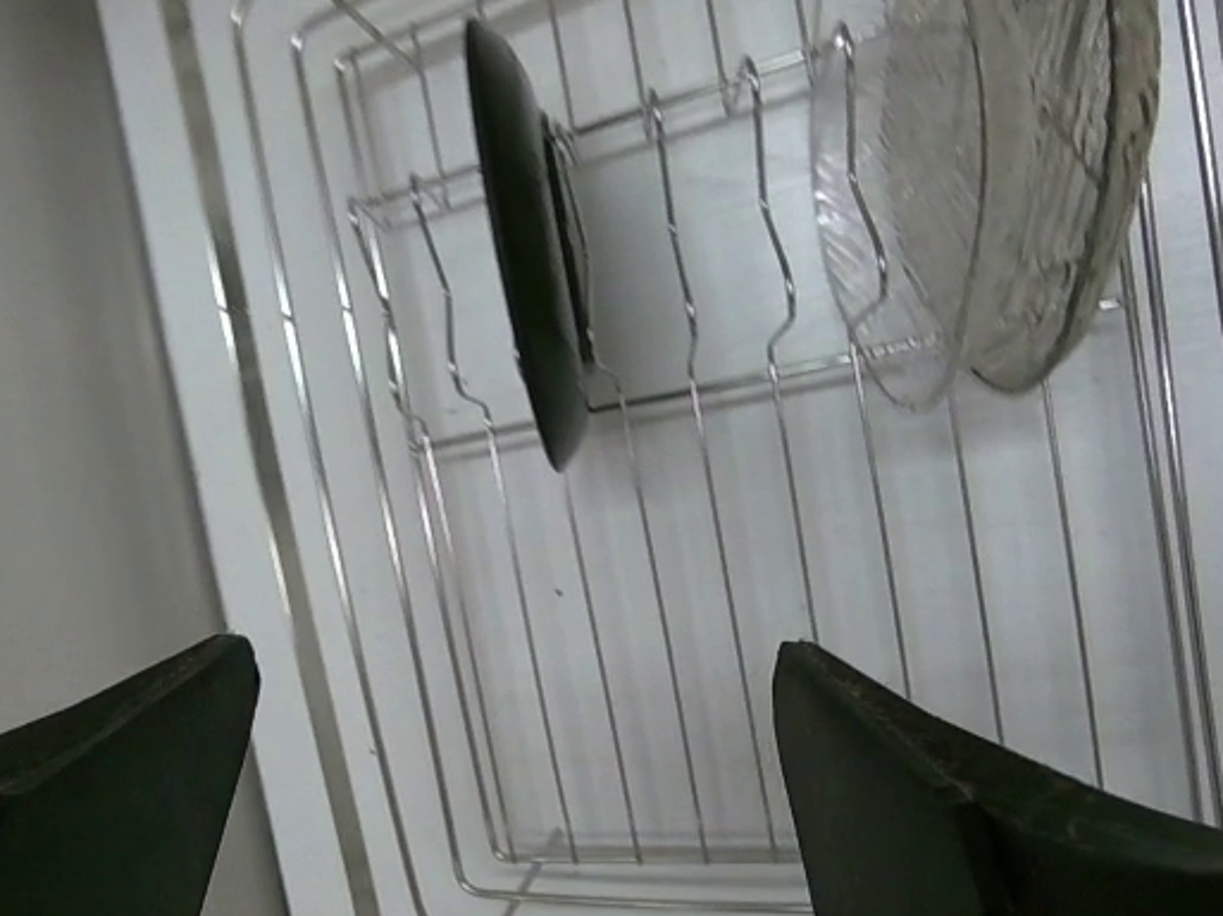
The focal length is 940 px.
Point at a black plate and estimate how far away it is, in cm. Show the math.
Location: (537, 258)
Opposite edges: (493, 32), (578, 446)
Apparent size = √((578 - 493)² + (446 - 32)²) = 423 px
Physical size ≈ 12.8 cm
Distance = focal length · physical size / apparent size = 940 · 12.8 / 423 = 28.4 cm
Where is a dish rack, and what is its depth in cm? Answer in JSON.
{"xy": [537, 647], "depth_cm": 43.3}
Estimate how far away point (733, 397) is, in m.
0.379
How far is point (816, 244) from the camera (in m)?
0.357
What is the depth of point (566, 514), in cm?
41.7
